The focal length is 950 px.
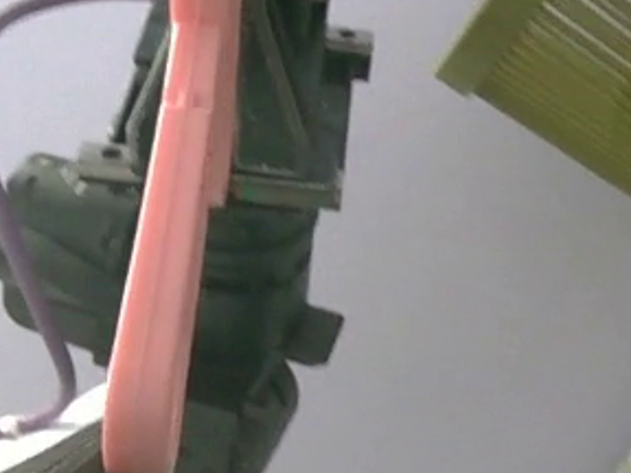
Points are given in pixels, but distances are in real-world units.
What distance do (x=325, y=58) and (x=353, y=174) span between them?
1.402ft

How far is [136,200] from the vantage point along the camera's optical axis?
37.7cm

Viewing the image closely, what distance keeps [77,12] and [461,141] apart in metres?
0.31

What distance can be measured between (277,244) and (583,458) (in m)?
0.53

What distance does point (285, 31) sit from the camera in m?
0.30

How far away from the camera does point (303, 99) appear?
29.7 cm

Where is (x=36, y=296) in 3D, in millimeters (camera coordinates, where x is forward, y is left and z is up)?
(385, 107, -24)

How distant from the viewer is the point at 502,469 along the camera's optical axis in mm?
775

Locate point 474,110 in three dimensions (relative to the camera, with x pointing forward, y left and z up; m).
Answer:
(0.753, -0.127, 0.099)

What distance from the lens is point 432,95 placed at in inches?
29.72

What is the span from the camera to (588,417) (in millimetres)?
766

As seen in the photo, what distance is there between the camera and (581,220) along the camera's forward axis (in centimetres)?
75.3

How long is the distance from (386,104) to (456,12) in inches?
3.53

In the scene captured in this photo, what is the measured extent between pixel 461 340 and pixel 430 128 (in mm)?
173

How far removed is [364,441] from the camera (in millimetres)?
782

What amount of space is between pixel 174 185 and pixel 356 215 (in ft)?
2.09

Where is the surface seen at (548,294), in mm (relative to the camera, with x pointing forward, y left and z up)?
(760, -192, -47)

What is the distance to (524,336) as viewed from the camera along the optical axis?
0.76 metres
